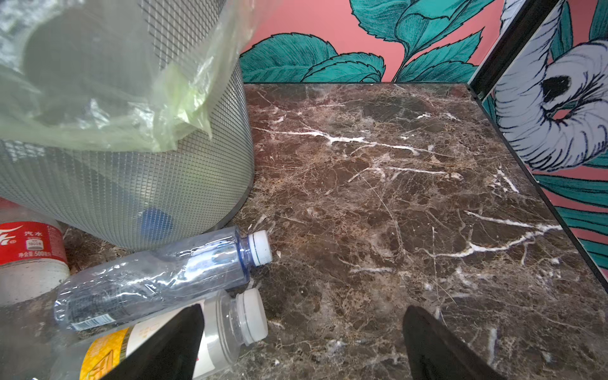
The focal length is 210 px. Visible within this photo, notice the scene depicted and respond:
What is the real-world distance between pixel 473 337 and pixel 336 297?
136 millimetres

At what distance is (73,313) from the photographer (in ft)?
0.58

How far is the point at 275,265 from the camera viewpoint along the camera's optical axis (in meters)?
0.24

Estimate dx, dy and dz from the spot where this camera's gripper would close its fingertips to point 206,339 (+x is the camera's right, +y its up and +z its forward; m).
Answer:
(-0.070, -0.050, 0.065)

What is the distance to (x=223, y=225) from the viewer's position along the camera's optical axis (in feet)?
0.88

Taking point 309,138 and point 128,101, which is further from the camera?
point 309,138

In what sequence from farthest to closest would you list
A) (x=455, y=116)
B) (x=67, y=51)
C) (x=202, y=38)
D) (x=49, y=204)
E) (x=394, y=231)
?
(x=455, y=116)
(x=394, y=231)
(x=49, y=204)
(x=202, y=38)
(x=67, y=51)

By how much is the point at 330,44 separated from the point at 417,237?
36.5 cm

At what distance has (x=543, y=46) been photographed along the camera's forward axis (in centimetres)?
35.9

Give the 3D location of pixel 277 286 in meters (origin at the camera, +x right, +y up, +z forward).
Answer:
(-0.026, -0.092, 0.233)

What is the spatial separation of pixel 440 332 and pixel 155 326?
0.19 meters

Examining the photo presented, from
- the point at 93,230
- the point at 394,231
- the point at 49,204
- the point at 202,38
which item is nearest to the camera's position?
the point at 202,38

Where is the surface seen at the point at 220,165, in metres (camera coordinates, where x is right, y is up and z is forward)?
(-0.079, 0.028, 0.211)

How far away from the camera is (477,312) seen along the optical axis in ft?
0.73

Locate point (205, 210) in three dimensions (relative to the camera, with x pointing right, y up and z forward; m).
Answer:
(-0.103, -0.014, 0.231)

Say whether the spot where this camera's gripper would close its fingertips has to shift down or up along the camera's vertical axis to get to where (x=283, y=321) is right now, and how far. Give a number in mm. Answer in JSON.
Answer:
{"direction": "down", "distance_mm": 68}

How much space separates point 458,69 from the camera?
1.474 feet

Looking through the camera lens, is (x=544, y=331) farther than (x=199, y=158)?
Yes

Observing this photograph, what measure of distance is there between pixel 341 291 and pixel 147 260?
19.3 cm

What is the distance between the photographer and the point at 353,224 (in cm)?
27.1

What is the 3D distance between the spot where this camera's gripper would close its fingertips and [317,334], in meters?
0.14

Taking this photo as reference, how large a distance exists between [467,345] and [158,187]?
314 mm

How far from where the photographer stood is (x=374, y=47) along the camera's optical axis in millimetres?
416

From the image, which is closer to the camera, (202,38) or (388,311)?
(202,38)

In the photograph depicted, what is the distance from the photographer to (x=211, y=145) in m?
0.18

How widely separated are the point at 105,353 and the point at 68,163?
5.04 inches

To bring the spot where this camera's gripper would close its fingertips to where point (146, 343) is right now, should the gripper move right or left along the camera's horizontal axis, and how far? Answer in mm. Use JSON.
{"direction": "left", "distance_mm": 51}
